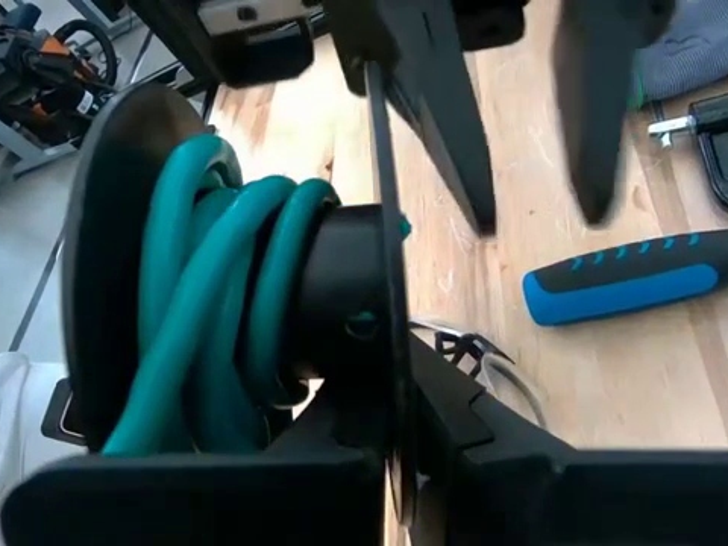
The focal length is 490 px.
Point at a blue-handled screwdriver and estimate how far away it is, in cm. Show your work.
Position in the image: (640, 275)
Edges: (667, 237), (680, 300)
Span in the image = sqrt((680 - 667)**2 + (300 - 237)**2) = 64 px
Actual span ~ 3.0 cm
Distance = focal length * actual span / span in the image = 490 * 3.0 / 64 = 23.0 cm
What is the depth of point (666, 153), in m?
0.287
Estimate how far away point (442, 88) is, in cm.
10.6
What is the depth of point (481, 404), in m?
0.069
